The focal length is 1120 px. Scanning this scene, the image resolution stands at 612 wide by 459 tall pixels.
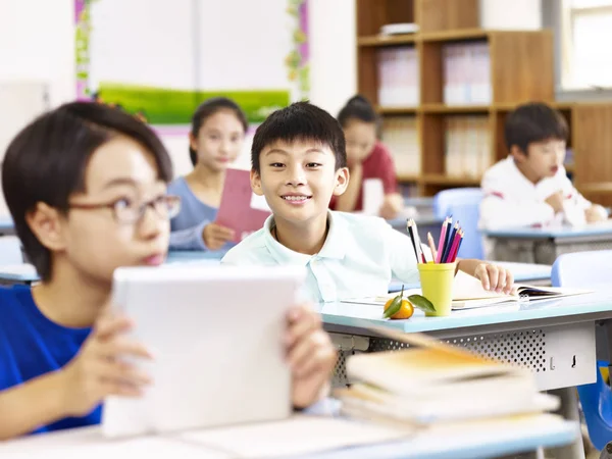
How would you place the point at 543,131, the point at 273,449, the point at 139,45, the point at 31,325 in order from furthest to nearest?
the point at 139,45, the point at 543,131, the point at 31,325, the point at 273,449

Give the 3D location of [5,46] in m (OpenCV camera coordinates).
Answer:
(-1.52, -0.93, 5.65)

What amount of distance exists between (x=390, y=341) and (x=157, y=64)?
425cm

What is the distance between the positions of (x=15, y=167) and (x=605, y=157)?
5.34 m

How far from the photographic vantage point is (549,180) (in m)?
5.20

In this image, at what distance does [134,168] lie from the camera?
4.50 ft

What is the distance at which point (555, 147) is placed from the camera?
5.28m

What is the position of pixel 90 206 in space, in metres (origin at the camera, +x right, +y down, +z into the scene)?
(-0.26, -0.03, 1.36)

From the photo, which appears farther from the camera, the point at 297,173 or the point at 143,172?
the point at 297,173

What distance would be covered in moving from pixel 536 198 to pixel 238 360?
4081 mm

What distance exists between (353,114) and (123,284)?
4.61m

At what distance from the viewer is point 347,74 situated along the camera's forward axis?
7016 millimetres

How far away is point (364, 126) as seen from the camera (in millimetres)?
5773

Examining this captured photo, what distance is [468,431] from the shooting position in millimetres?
1242

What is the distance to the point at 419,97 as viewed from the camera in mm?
7355

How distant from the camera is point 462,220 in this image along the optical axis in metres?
5.13

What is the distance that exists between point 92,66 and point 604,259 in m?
3.78

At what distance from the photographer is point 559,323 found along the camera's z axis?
250 cm

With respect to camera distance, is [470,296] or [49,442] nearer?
[49,442]

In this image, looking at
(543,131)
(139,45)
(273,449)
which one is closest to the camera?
(273,449)

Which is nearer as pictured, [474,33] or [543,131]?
[543,131]

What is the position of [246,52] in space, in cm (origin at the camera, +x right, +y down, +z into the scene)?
(-36, -107, 673)

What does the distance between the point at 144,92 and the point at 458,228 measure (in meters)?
4.25
